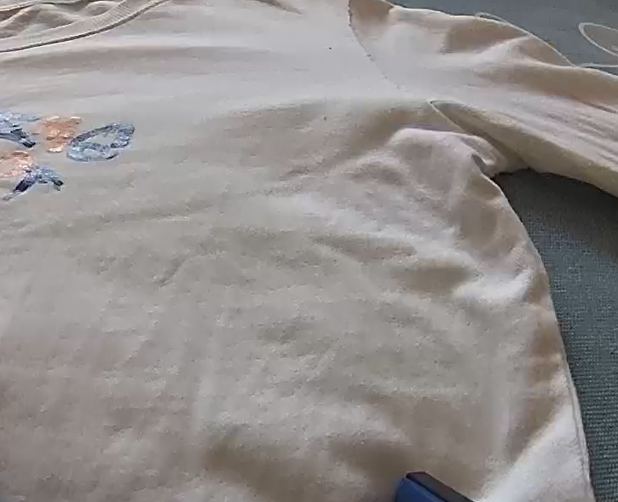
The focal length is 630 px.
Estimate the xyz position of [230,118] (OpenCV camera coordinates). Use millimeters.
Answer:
(-29, -51, 240)

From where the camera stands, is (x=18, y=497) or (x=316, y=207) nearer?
(x=18, y=497)

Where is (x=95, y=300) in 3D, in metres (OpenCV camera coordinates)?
(-0.061, 0.014, 0.175)

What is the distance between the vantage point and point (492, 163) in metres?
0.225

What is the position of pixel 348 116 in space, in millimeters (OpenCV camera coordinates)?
(16, -52, 241)

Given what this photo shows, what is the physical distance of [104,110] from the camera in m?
0.244

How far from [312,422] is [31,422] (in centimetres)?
7.2

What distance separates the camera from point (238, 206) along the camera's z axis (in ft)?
0.677

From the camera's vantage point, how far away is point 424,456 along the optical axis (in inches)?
5.99

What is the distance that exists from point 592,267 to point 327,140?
0.345 feet

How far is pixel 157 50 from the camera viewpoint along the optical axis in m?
0.280

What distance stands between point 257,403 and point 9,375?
0.067 meters

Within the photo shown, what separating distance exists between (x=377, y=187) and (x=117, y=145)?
3.75 inches

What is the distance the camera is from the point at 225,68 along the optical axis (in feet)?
0.880

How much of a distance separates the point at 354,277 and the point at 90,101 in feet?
0.452

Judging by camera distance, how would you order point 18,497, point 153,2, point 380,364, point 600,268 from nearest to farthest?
point 18,497 → point 380,364 → point 600,268 → point 153,2

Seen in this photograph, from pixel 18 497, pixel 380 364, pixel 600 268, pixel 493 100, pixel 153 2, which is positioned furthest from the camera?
pixel 153 2

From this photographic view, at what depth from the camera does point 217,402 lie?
0.515 ft

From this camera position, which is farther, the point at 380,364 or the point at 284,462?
the point at 380,364

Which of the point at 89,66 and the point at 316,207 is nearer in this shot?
the point at 316,207

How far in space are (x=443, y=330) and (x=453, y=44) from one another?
187 mm

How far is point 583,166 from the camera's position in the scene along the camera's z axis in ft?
0.733

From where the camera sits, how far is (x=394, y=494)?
14.3 centimetres
